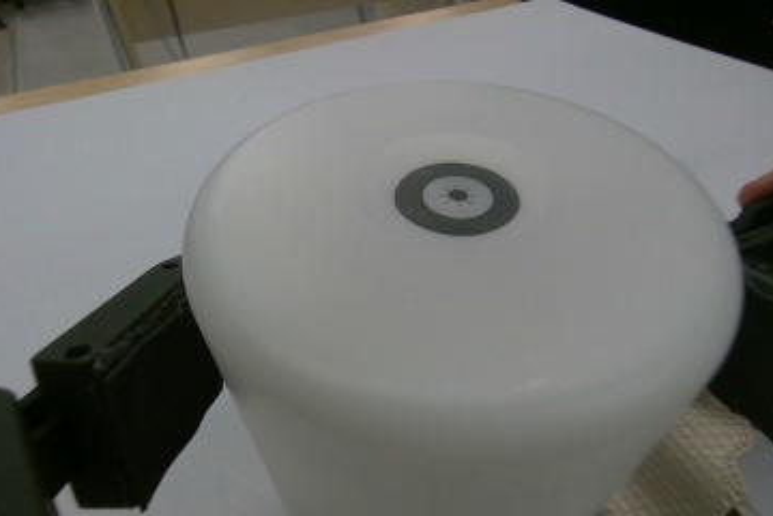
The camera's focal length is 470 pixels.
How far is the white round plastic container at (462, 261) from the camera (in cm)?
5.8
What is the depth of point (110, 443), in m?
0.064
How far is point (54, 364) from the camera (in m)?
0.061
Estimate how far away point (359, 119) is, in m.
0.080
